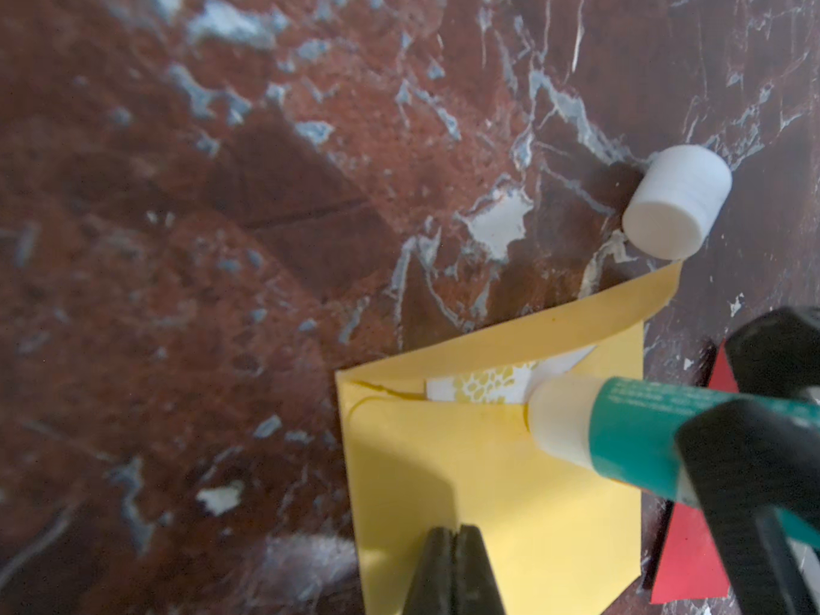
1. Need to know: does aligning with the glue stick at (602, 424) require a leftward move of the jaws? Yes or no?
No
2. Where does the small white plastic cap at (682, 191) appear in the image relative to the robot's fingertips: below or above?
Above
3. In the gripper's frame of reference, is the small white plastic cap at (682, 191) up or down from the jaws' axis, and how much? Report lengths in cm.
6.7 cm up
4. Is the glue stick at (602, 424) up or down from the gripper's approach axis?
Up
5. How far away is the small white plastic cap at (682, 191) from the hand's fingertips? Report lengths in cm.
10.7 cm
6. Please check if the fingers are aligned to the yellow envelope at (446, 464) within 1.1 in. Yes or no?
Yes
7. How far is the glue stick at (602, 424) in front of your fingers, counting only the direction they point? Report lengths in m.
0.009 m
